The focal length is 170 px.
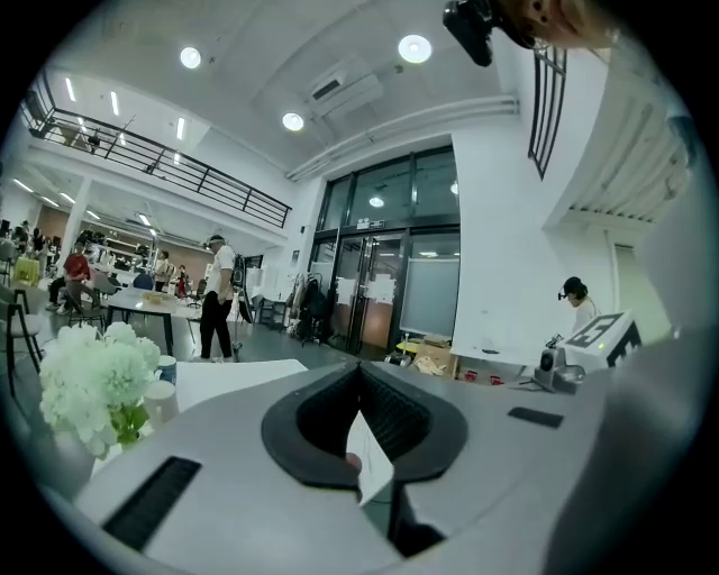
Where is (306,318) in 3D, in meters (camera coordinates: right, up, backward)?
(-1.042, -0.802, -3.393)

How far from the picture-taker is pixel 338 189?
167.57 inches

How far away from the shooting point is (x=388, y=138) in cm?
303.5

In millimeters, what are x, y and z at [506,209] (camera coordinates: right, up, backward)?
(2000, 943, -1723)

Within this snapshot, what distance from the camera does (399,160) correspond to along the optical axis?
3245 millimetres

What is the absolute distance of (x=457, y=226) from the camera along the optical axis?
93.51 inches

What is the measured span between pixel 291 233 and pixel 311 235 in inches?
27.79

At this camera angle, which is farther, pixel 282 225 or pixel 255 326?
pixel 282 225

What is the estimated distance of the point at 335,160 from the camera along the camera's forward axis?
12.688ft

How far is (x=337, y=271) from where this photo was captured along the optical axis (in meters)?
3.658

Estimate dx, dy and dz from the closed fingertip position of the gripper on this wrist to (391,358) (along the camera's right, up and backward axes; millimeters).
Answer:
(379, -817, -1631)

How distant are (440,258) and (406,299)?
87.4cm

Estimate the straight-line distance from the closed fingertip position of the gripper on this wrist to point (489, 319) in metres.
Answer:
2.324

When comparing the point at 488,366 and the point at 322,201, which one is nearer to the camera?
the point at 488,366

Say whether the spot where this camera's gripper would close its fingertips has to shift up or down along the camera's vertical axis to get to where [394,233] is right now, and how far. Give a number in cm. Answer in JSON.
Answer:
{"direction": "up", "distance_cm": 92.7}

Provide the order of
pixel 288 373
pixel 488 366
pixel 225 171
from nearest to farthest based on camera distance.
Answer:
pixel 288 373, pixel 488 366, pixel 225 171

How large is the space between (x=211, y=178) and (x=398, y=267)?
457.8 centimetres

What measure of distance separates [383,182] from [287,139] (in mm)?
2807

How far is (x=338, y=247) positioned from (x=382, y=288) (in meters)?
1.385

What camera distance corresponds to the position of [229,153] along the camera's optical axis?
9.749 feet

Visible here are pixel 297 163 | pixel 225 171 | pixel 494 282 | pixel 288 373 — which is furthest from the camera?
pixel 297 163

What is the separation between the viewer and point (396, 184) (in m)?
3.239

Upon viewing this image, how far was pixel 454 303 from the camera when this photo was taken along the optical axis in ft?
7.520

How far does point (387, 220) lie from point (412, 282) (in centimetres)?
127.5

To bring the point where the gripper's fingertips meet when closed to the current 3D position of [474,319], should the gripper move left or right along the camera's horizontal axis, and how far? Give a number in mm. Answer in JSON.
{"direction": "right", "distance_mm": 1471}

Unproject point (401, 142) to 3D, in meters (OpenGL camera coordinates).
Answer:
(0.938, 2.856, -2.867)

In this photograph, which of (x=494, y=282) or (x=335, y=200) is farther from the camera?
(x=335, y=200)
